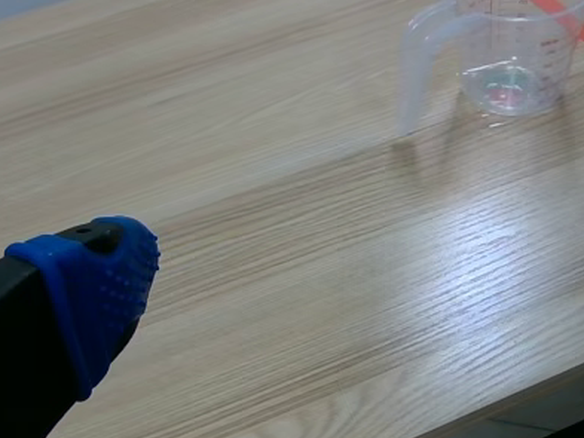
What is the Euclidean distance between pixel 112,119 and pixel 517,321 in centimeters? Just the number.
35.8
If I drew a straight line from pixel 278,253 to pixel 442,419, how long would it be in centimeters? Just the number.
14.2
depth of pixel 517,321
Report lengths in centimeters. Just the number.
30.1
